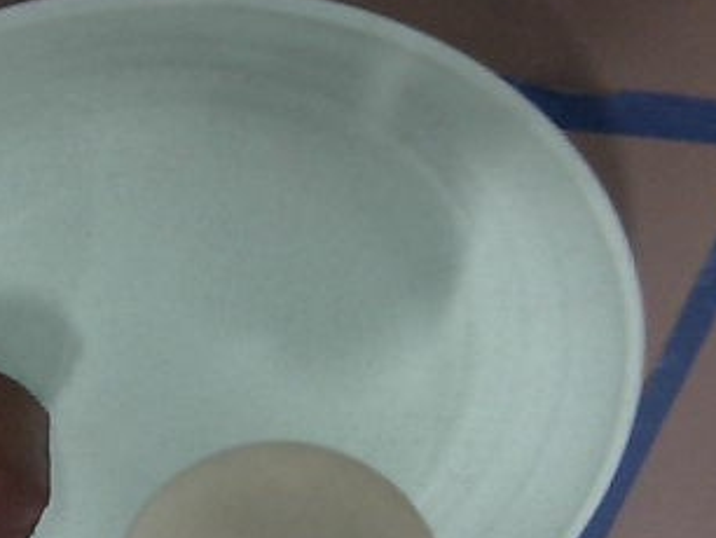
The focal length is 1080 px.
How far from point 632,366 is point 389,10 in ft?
0.289

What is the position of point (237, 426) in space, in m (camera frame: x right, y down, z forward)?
(-0.028, 0.037, 0.249)

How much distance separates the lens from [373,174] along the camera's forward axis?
0.220 meters

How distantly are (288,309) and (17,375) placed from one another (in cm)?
6.1

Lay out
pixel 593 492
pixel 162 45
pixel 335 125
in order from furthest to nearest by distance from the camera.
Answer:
pixel 593 492 → pixel 335 125 → pixel 162 45

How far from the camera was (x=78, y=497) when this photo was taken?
0.249 metres

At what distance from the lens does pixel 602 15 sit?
0.723ft

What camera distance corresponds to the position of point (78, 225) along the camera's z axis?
21.2 centimetres

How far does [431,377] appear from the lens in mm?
254

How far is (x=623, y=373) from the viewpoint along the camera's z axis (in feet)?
0.773

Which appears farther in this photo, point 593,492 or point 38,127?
point 593,492

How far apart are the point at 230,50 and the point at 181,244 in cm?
4.6

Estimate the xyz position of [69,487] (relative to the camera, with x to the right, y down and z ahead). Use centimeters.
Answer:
(-6.8, 5.1, 24.7)

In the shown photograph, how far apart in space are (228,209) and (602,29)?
81mm

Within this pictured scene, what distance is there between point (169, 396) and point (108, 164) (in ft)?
0.196

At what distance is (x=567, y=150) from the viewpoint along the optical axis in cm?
20.1

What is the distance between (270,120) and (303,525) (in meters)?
0.079

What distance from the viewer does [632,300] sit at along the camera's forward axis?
0.222 metres

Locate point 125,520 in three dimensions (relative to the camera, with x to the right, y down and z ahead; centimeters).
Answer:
(-5.6, 6.1, 25.6)

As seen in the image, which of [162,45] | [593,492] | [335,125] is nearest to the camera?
[162,45]

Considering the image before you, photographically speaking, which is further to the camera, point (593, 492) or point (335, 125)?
point (593, 492)

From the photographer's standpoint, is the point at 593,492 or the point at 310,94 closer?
the point at 310,94

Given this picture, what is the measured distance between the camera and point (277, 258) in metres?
0.228
